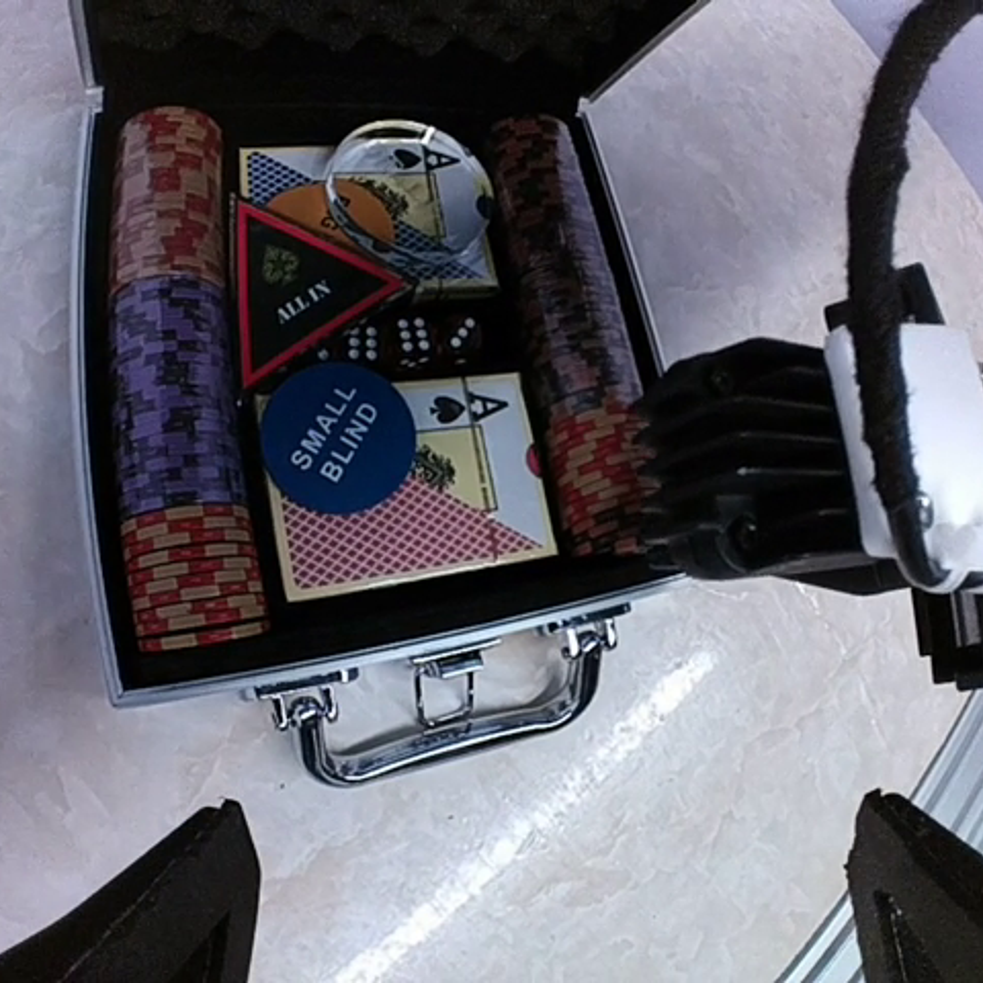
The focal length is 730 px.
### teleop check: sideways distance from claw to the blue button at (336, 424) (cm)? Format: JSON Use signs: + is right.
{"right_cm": -6}

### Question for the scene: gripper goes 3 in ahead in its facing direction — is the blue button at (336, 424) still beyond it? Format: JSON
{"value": true}

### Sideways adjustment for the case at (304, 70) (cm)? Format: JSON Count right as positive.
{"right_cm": -9}

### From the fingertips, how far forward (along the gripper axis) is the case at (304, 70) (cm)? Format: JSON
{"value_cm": 21}

